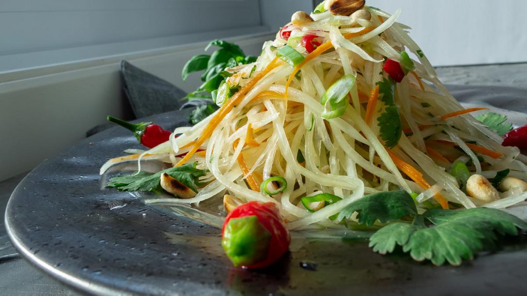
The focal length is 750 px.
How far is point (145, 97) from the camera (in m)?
0.59
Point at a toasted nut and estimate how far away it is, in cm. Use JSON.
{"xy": [176, 187], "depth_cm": 32.3}
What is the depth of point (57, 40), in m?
0.62
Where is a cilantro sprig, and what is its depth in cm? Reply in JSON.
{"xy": [154, 178], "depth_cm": 33.0}
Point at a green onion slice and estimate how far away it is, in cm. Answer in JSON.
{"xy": [337, 97], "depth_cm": 30.3}
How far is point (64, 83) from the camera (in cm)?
53.3
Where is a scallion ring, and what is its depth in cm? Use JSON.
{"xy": [318, 199], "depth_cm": 28.7}
